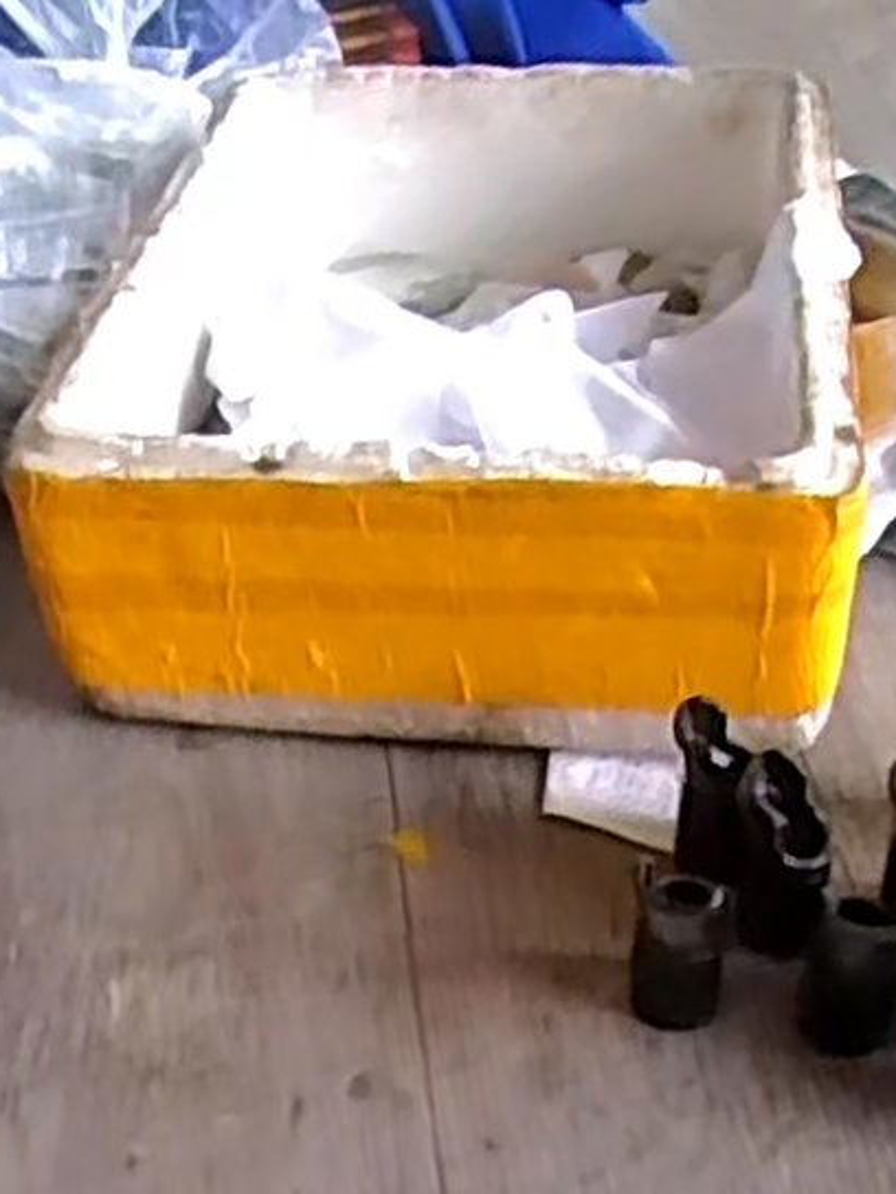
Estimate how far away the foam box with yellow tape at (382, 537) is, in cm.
56.5
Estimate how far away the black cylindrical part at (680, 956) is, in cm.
39.8
